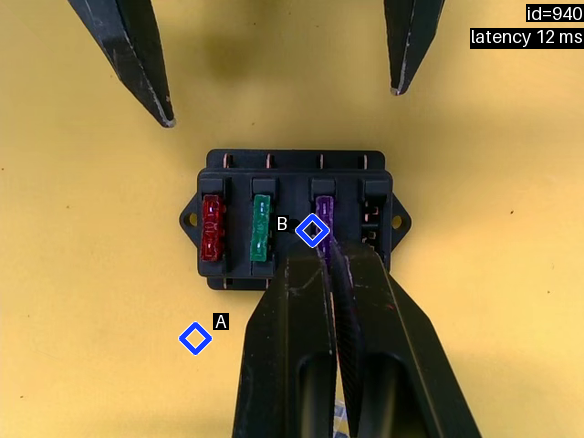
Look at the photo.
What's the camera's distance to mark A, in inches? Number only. 5.6
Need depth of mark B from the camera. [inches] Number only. 4.9
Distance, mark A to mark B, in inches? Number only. 2.6
